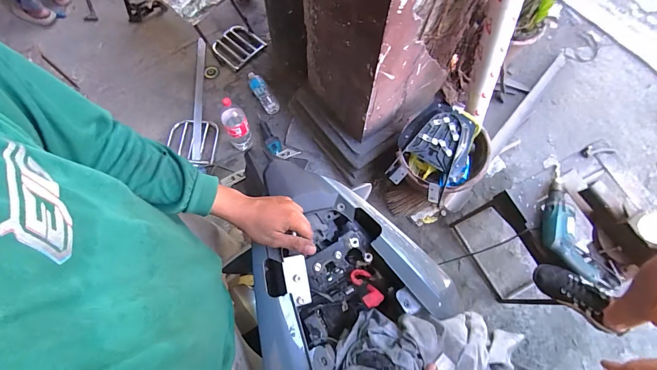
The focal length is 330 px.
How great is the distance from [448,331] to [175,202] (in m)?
0.496

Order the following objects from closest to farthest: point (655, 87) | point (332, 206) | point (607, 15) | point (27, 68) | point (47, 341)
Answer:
point (47, 341)
point (27, 68)
point (332, 206)
point (655, 87)
point (607, 15)

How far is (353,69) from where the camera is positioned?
1.170 metres

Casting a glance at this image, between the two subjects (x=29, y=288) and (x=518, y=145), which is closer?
(x=29, y=288)

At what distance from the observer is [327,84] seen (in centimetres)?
140.8

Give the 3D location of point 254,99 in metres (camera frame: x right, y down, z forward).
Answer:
(-0.392, -0.448, 1.752)

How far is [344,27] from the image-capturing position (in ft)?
3.456

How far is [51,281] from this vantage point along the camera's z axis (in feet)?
0.708

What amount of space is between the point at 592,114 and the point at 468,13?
3.752 feet

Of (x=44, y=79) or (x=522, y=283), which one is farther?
(x=522, y=283)

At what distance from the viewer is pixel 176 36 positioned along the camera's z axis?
1935 millimetres

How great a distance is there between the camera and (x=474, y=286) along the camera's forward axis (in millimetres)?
1437

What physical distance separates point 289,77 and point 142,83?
2.807 ft

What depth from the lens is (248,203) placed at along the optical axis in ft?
1.695

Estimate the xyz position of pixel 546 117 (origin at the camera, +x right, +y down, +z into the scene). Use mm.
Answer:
(1159, -359, 1765)

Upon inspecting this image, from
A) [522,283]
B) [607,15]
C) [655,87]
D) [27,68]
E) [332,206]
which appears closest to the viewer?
[27,68]

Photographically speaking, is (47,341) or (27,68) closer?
(47,341)

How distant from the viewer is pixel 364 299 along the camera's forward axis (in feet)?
2.035

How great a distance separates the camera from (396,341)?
55.9 centimetres

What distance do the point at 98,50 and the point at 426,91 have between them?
1.800m

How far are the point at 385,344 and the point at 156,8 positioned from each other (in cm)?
221.3

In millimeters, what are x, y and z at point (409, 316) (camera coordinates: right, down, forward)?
(143, 232, 584)

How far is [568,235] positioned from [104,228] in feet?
3.617
